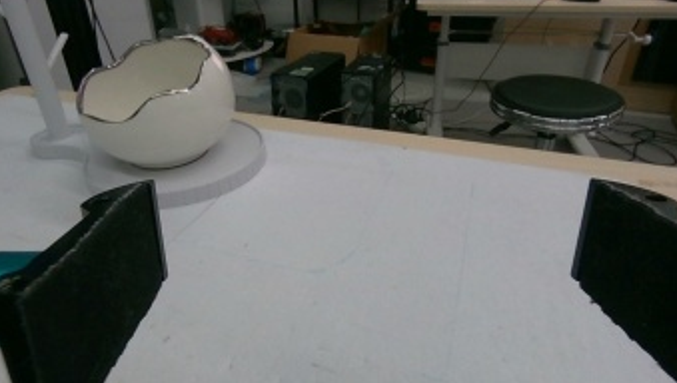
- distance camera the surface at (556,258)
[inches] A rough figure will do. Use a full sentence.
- The depth of the surface at (556,258) is 12 in.
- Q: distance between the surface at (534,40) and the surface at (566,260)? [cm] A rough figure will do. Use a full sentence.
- As the crow flies, the surface at (534,40) to the surface at (566,260) is 222 cm.
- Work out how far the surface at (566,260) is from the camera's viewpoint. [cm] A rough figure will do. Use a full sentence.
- The camera is separated from the surface at (566,260) by 30 cm.
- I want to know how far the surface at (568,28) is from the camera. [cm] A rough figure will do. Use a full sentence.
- Seen from the camera, the surface at (568,28) lies at a depth of 209 cm.
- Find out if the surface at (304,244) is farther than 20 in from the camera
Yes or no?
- No.
